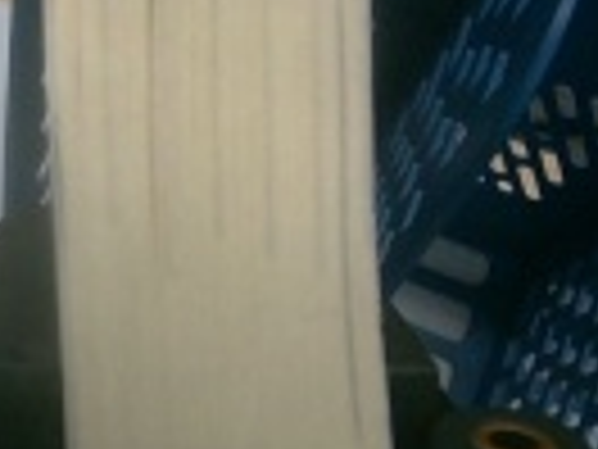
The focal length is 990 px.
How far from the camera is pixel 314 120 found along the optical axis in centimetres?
7.5

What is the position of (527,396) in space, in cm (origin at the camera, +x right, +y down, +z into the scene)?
(7.6, 6.0, 37.1)

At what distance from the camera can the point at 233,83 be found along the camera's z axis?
0.237ft

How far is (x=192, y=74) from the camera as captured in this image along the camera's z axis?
0.235 feet

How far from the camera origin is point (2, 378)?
78mm

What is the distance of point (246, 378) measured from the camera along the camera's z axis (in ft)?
0.236

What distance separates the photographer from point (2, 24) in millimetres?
429

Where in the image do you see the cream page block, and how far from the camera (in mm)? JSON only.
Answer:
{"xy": [224, 197], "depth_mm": 72}

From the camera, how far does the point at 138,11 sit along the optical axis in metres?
0.071

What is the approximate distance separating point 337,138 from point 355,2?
1.1 centimetres

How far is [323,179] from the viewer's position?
7.4cm

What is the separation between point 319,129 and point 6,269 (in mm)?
36

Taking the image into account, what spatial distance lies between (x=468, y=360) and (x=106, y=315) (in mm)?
366

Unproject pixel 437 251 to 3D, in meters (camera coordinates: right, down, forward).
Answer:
(0.054, 0.011, 0.436)
